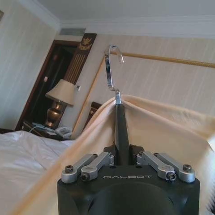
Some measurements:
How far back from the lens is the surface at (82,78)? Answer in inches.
112.6 in
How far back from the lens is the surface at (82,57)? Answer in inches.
117.4 in
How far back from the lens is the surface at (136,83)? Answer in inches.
88.5 in
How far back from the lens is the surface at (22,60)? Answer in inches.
132.4 in
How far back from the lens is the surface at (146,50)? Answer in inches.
90.5 in
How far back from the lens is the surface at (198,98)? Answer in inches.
70.3 in
